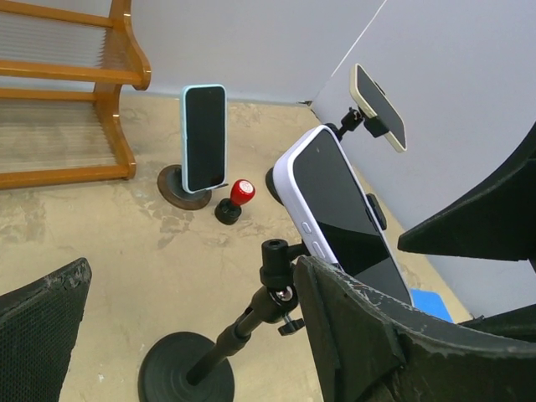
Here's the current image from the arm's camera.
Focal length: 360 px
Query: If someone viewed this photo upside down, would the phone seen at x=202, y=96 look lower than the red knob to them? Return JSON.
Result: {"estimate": "yes"}
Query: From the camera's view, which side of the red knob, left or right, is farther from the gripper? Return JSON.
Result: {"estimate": "right"}
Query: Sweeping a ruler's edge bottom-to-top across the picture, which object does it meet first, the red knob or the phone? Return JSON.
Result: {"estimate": "the red knob"}
